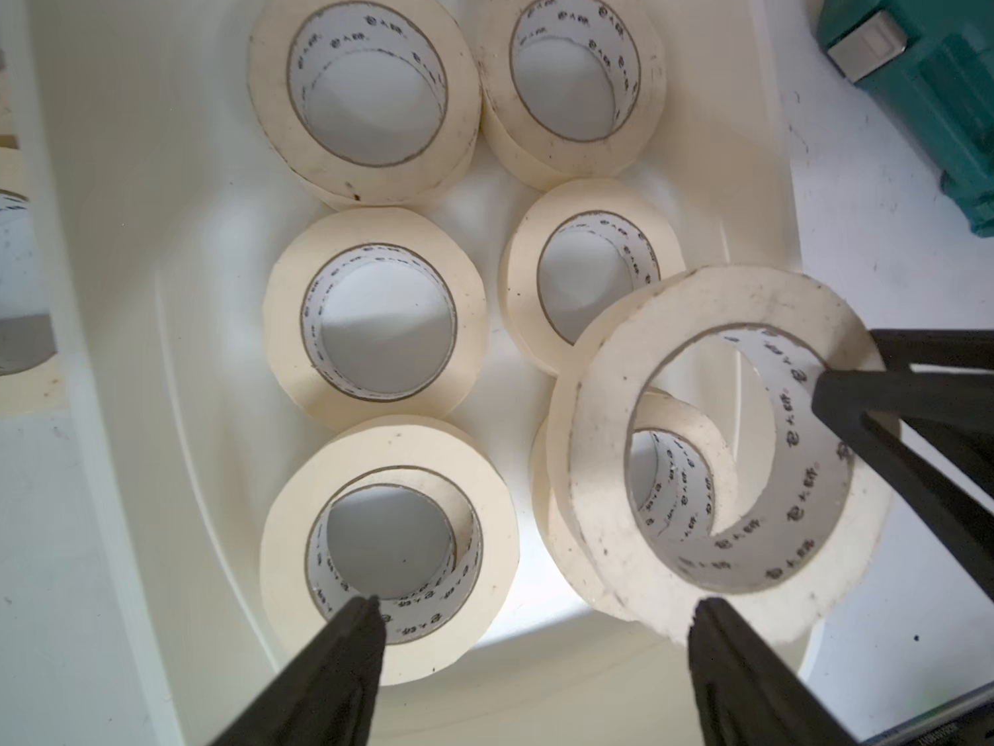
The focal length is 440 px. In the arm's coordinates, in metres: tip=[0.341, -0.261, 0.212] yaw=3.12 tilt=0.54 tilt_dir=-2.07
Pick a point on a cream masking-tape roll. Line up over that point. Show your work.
Cream masking-tape roll: at (578, 8)
Going straight down, the gripper lands at: (470, 479)
Gap right in the image ≈ 0.069 m
Gap up in the image ≈ 0.253 m
Image right, in the arm's axes = (cos(yaw), sin(yaw)) = (cos(3.12), sin(3.12)) = (-1.000, 0.022)
Image up, in the arm's axes = (-sin(yaw), cos(yaw)) = (-0.022, -1.000)
Move = gap right · image right + gap up · image up = 0.069 · (-1.000, 0.022) + 0.253 · (-0.022, -1.000) = (-0.075, -0.251) m
Target = tip + move = (0.341, -0.261) + (-0.075, -0.251) = (0.266, -0.512) m
Length of the move = √((-0.075)² + (-0.251)²) = 0.262 m
Lined up already (within 0.02 m)? 0.262 ≥ 0.02, so no
